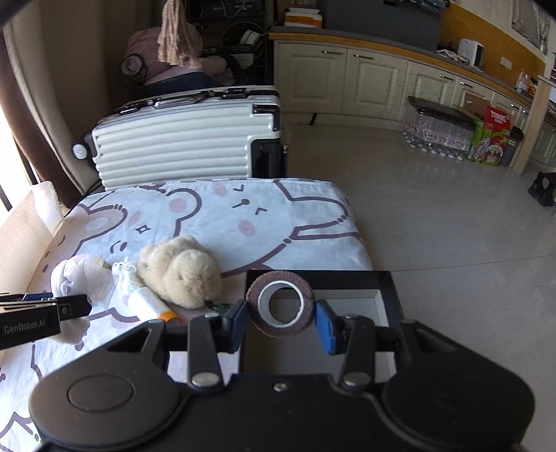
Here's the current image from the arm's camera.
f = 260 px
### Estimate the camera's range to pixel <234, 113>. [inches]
About 19.0 in.

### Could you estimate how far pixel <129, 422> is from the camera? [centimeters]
About 3.6 cm.

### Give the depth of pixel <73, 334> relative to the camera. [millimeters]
About 153 mm.

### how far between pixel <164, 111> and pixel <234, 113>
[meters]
About 0.166 m.

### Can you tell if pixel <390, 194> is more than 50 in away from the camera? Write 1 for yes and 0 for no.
0

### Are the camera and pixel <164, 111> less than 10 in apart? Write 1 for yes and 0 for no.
0

